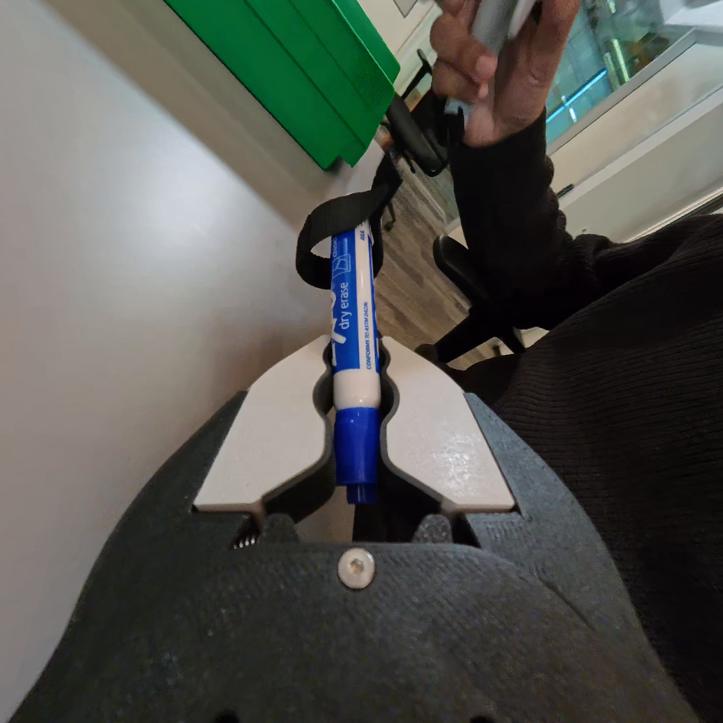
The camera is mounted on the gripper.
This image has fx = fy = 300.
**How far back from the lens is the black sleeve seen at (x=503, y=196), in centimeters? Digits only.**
34.4

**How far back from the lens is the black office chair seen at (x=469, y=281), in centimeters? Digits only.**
41.7

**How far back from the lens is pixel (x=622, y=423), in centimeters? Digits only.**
22.8

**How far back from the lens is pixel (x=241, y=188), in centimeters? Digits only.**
22.3

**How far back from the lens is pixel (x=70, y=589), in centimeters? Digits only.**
8.8

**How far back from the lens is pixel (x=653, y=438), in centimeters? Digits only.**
21.2

